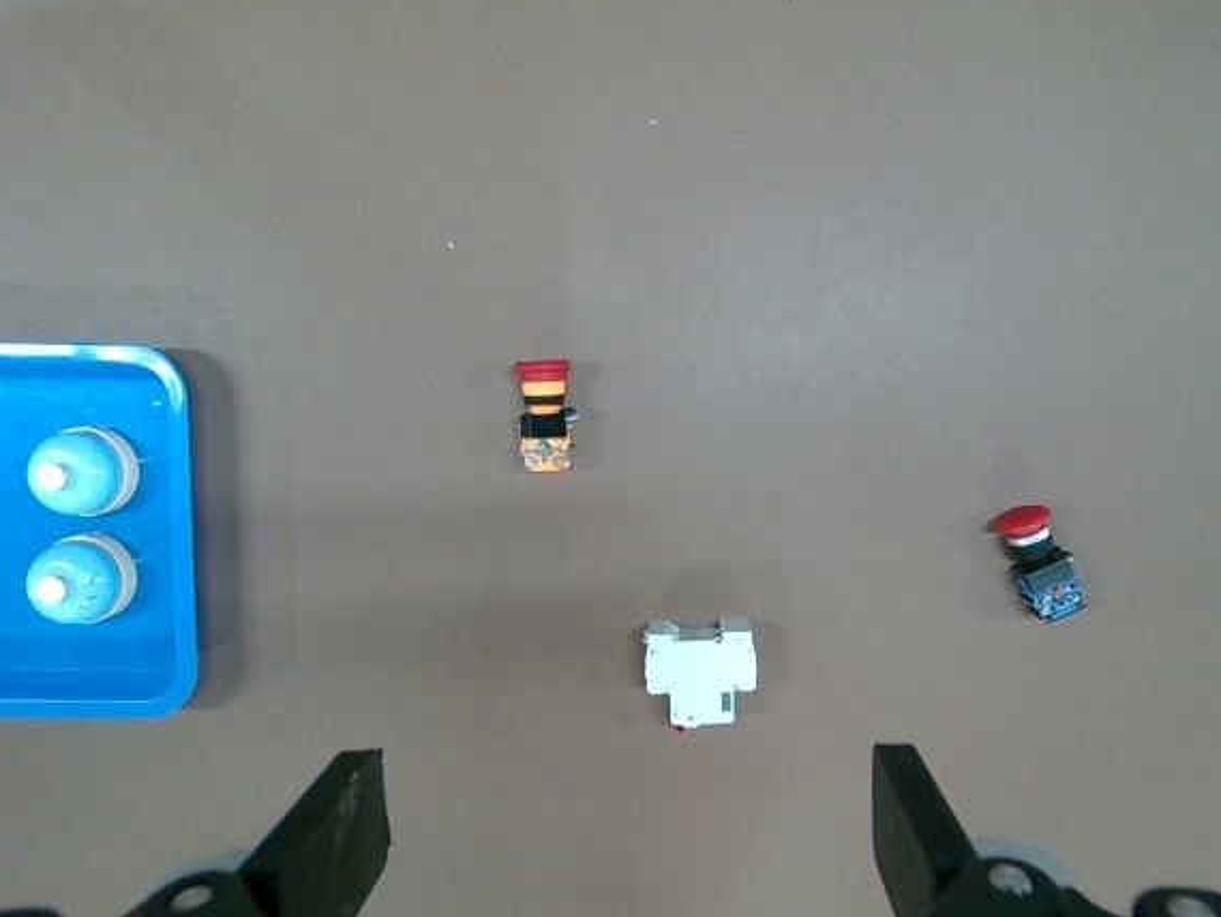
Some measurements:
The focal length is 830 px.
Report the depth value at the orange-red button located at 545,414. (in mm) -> roughly 571 millimetres
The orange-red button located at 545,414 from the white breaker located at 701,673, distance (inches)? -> roughly 8.3 inches
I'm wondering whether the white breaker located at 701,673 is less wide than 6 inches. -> yep
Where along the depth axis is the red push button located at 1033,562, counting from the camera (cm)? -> roughly 58.5 centimetres
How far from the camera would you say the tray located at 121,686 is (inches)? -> roughly 23.7 inches
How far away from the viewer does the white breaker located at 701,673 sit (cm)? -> roughly 57.9 centimetres
